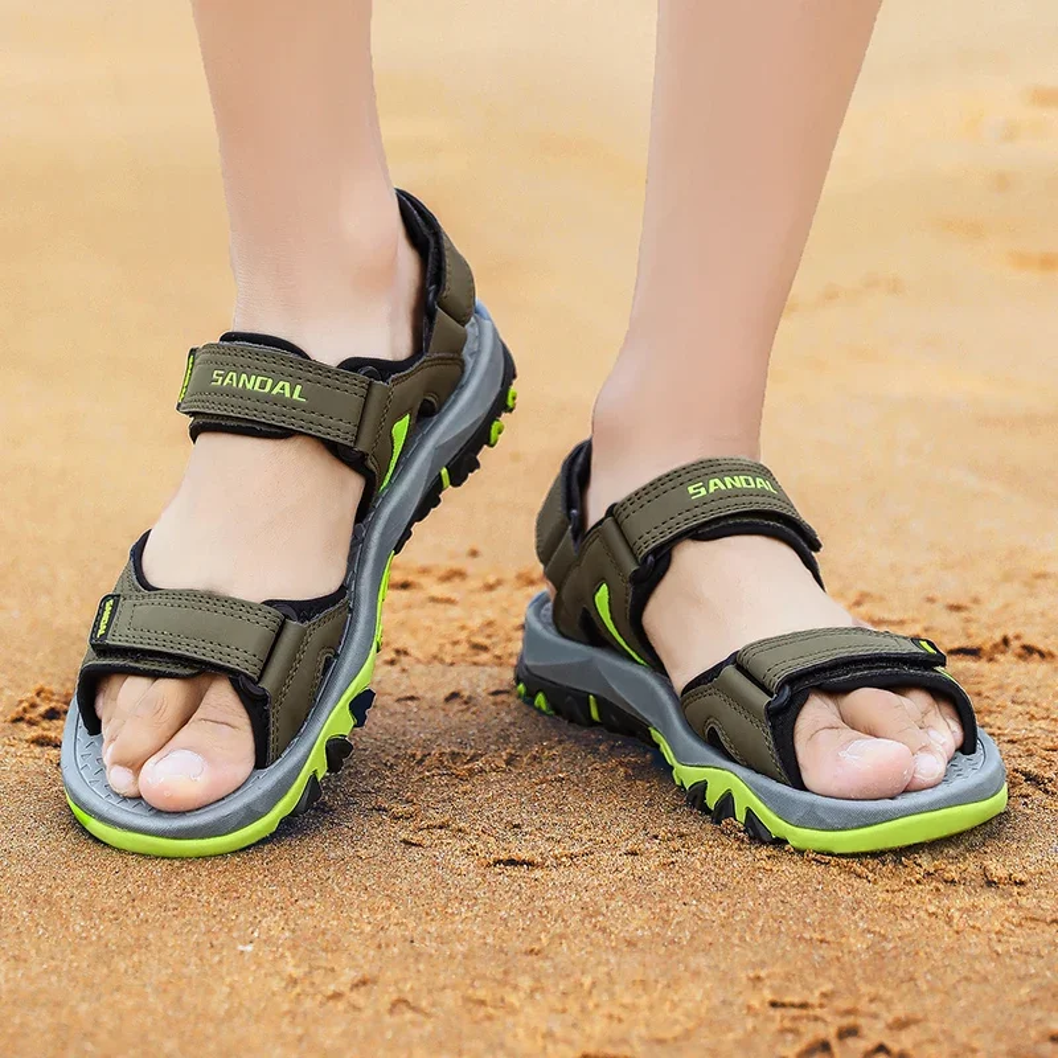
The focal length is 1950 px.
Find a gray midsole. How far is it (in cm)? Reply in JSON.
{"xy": [356, 630], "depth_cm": 78.0}
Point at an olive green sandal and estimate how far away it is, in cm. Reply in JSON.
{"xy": [300, 636], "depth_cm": 74.5}
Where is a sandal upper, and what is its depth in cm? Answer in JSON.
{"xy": [283, 409], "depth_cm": 77.1}
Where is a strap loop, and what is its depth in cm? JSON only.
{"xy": [188, 628], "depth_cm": 73.5}
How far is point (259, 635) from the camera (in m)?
0.734
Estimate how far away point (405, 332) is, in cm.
84.1
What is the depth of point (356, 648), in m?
0.773
